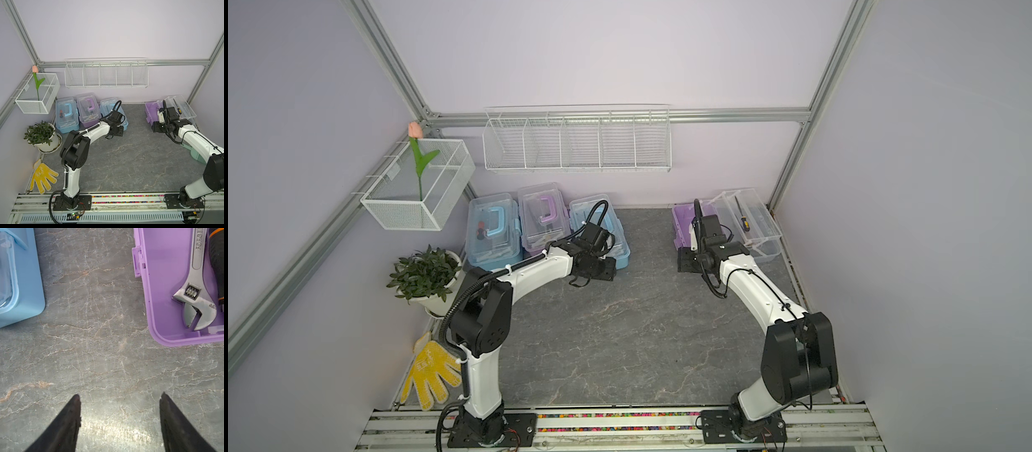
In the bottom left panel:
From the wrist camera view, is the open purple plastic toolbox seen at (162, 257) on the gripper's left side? No.
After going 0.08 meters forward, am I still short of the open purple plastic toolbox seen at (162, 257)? Yes.
